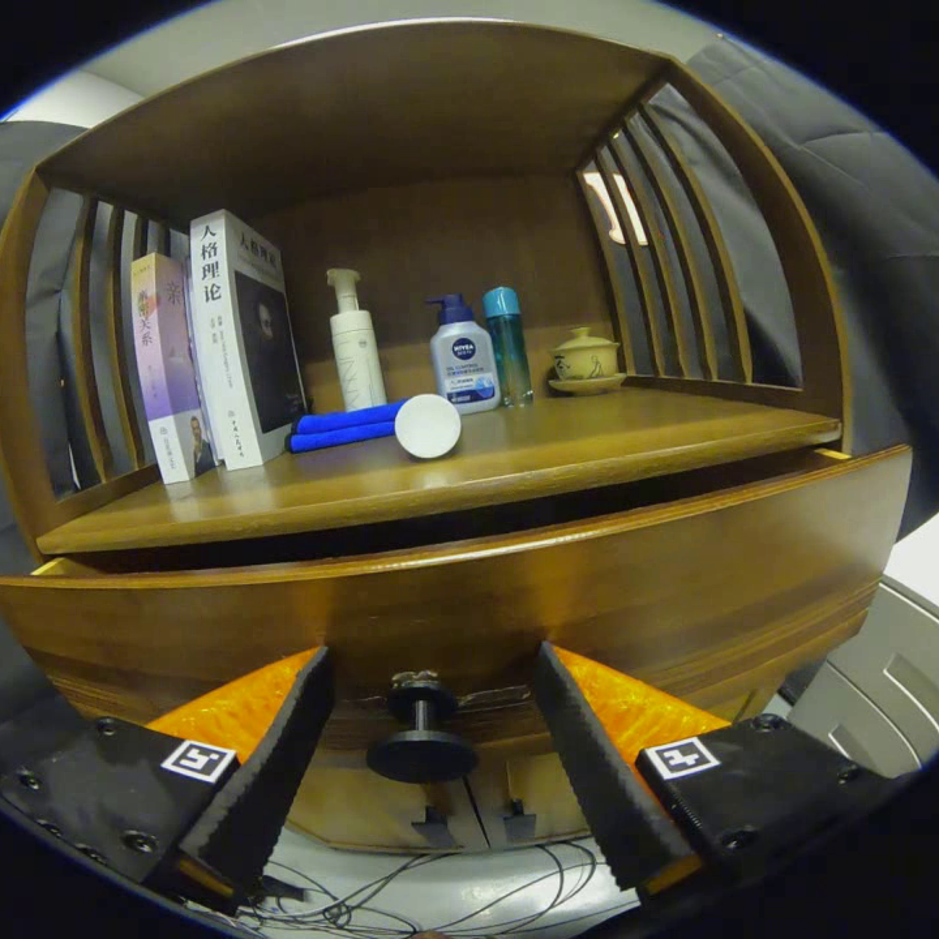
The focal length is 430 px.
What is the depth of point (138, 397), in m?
0.324
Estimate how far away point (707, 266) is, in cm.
28.1
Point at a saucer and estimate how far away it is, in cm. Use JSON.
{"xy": [590, 385], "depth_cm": 42.0}
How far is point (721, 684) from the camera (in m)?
0.150
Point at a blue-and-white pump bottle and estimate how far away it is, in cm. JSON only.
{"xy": [463, 359], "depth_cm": 39.8}
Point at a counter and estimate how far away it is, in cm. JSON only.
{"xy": [509, 476], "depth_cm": 18.1}
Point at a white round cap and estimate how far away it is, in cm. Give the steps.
Location: (428, 425)
Opposite edges: (394, 427), (461, 427)
Span in pixels = 461 - 394 = 67 px
True span: about 3.6 cm
Depth = focal length * true span / span in pixels = 430 * 3.6 / 67 = 23.1 cm
